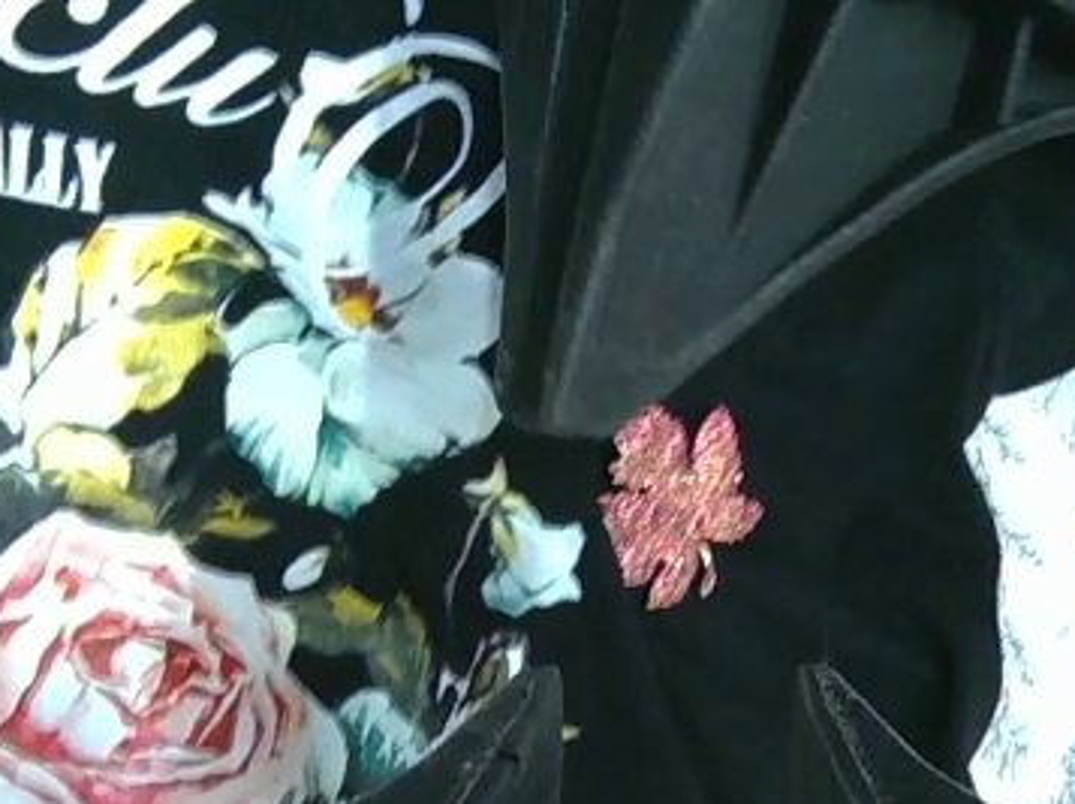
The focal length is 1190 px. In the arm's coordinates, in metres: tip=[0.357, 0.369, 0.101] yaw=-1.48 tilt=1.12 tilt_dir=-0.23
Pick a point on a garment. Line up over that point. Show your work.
Garment: pixel (137, 516)
Where the gripper would land: (447, 704)
Offset right in the image ~ -0.054 m
Offset up in the image ~ 0.030 m
Image right, in the arm's axes = (cos(yaw), sin(yaw)) = (cos(-1.48), sin(-1.48)) = (0.091, -0.996)
Image up, in the arm's axes = (-sin(yaw), cos(yaw)) = (0.996, 0.091)
Move = offset right * image right + offset up * image up = -0.054 * (0.091, -0.996) + 0.030 * (0.996, 0.091) = (0.025, 0.057) m
New position = tip + move = (0.357, 0.369) + (0.025, 0.057) = (0.382, 0.426) m
Distance to move = sqrt(0.025**2 + 0.057**2) = 0.062 m
Lined up already (within 0.02 m)? 0.062 >= 0.02, so no
